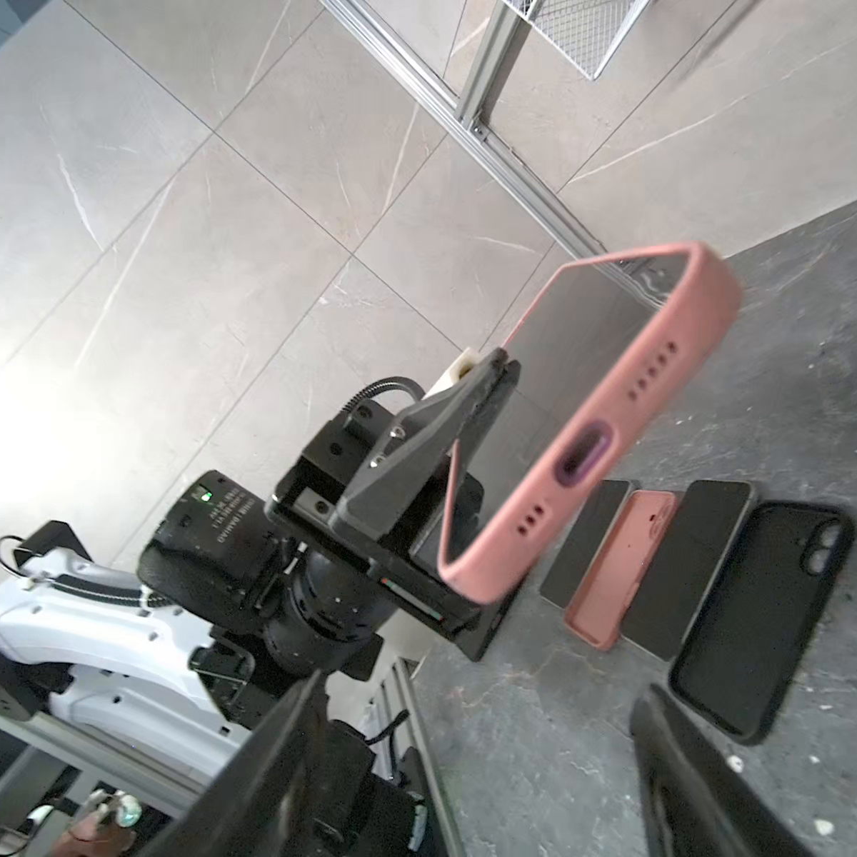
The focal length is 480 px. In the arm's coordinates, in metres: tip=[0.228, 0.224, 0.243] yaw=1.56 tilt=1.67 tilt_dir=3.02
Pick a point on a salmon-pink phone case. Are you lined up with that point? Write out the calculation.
Salmon-pink phone case: at (681, 334)
Where the gripper would land if lowered vertically: below the picture
Error right in the picture ≈ 0.071 m
Error up in the picture ≈ 0.000 m
Picture right, in the arm's axes = (cos(yaw), sin(yaw)) = (cos(1.56), sin(1.56)) = (0.011, 1.000)
Picture up, in the arm's axes = (-sin(yaw), cos(yaw)) = (-1.000, 0.011)
Move = error right × picture right + error up × picture up = 0.071 × (0.011, 1.000) + 0.000 × (-1.000, 0.011) = (0.001, 0.071) m
New position = tip + move = (0.228, 0.224) + (0.001, 0.071) = (0.229, 0.295) m
Length of the move = √(0.001² + 0.071²) = 0.071 m
Lined up (within 0.02 m)? 0.071 ≥ 0.02, so no
